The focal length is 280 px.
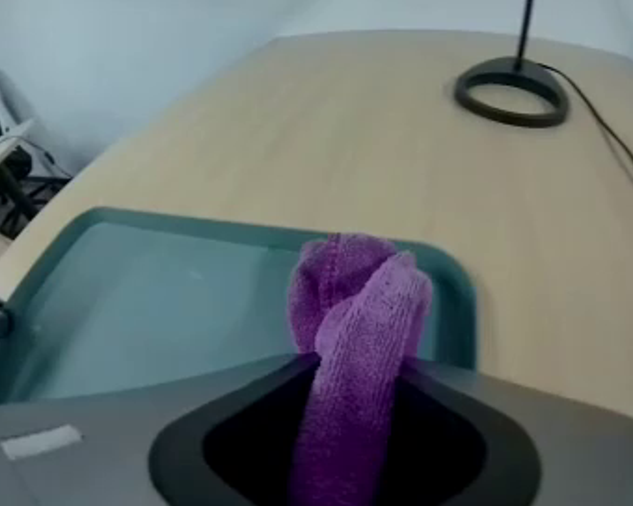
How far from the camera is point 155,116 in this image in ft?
1.33

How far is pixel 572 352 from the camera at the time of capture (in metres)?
0.10

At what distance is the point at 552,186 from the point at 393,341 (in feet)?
0.60

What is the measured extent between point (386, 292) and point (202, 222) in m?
0.14

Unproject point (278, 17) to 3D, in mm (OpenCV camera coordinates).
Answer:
(-127, -652, 630)

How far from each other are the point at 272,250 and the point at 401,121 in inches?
7.16

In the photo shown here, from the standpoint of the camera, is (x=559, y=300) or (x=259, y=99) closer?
(x=559, y=300)

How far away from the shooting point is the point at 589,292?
0.11m

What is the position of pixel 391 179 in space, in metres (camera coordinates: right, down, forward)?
(0.056, -0.055, 0.198)

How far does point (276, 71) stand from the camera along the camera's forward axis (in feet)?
1.40

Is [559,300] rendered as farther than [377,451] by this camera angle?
Yes

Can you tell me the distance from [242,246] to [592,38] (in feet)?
2.91

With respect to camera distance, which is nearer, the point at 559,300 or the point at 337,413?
the point at 337,413

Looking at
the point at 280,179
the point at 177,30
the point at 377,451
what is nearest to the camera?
the point at 377,451

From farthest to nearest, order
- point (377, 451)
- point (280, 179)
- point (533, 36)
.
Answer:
point (533, 36) → point (280, 179) → point (377, 451)

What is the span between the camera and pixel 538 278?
0.13 metres

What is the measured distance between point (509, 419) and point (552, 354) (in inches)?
3.43

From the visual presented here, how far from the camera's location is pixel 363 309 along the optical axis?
3.68 inches

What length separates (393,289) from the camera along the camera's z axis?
98 mm

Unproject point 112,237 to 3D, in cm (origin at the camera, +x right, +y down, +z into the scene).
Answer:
(-17.6, -1.0, 22.0)

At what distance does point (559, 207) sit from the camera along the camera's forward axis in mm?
150

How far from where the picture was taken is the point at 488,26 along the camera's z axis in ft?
1.53

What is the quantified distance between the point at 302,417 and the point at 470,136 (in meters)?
0.25
